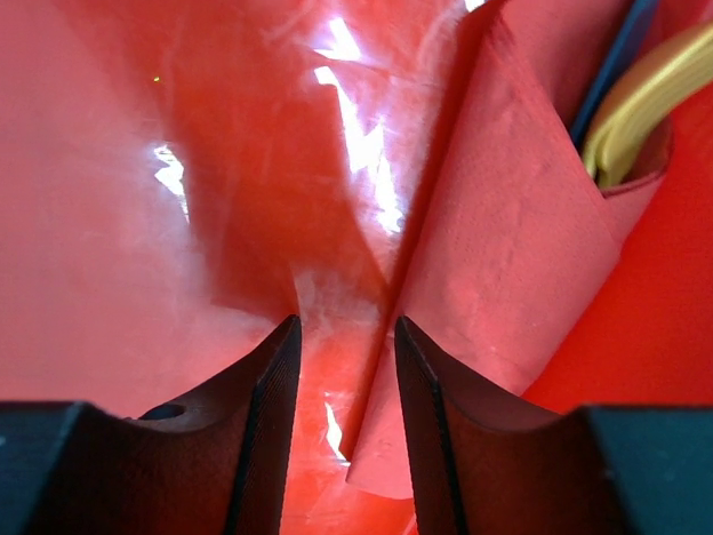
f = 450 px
Depth to the dark blue strip at 616,57, please.
A) 0.201m B) 0.345m C) 0.069m D) 0.117m
Answer: D)
What's the camera's distance to the paper napkin at 504,234?
A) 0.409m B) 0.130m C) 0.727m D) 0.230m
Answer: B)
What's the range from the camera to pixel 218,232?
A) 0.037m B) 0.056m C) 0.131m D) 0.086m
Answer: C)
Looking at this photo, what's the depth of pixel 72,101?
A) 0.224m B) 0.107m C) 0.472m
Answer: B)
Of pixel 49,161 and pixel 247,465, which lies nearer to the camera?
A) pixel 247,465 B) pixel 49,161
Answer: A)
Now determine: pixel 411,407 or pixel 377,452, which is farther from the camera?
A) pixel 411,407 B) pixel 377,452
Answer: B)
